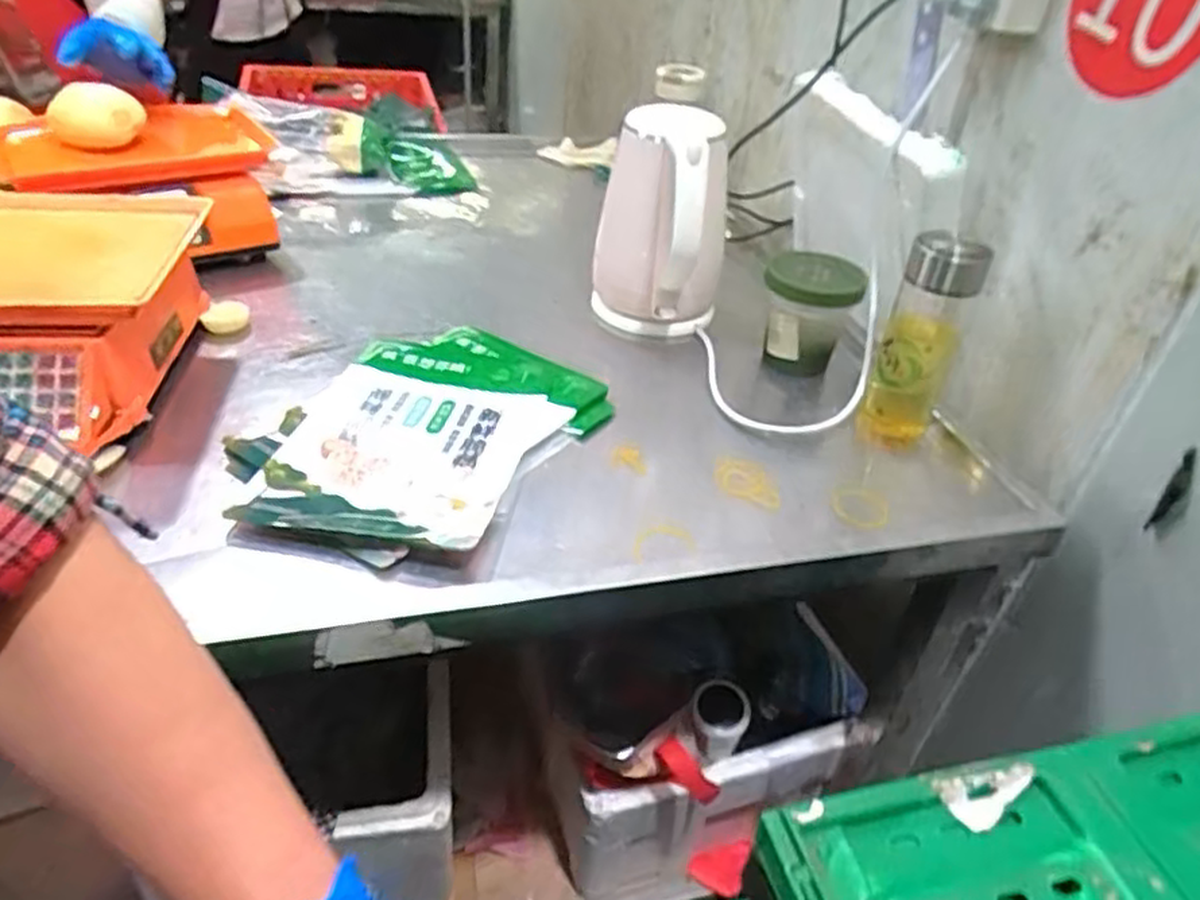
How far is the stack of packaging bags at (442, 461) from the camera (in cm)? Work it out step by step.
Edge pixels: (225, 517), (606, 386)
Actual size ≈ 36.2 cm
Size in pixels = √((606 - 225)² + (517 - 386)²) = 403 px
Focal length ≈ 790 px
Distance = focal length · actual size / size in pixels = 790 · 36.2 / 403 = 71.0 cm
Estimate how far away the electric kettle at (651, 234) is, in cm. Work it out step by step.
Edge pixels: (683, 104), (645, 336)
Actual size ≈ 26.4 cm
Size in pixels = √((683 - 645)² + (336 - 104)²) = 235 px
Distance = focal length · actual size / size in pixels = 790 · 26.4 / 235 = 88.7 cm
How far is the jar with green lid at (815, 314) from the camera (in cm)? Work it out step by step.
Edge pixels: (812, 251), (812, 377)
Actual size ≈ 13.9 cm
Size in pixels = 377 - 251 = 126 px
Distance = focal length · actual size / size in pixels = 790 · 13.9 / 126 = 87.2 cm
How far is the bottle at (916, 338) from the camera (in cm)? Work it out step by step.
Edge pixels: (958, 236), (884, 443)
Actual size ≈ 20.6 cm
Size in pixels = √((958 - 884)² + (443 - 236)²) = 220 px
Distance = focal length · actual size / size in pixels = 790 · 20.6 / 220 = 74.0 cm
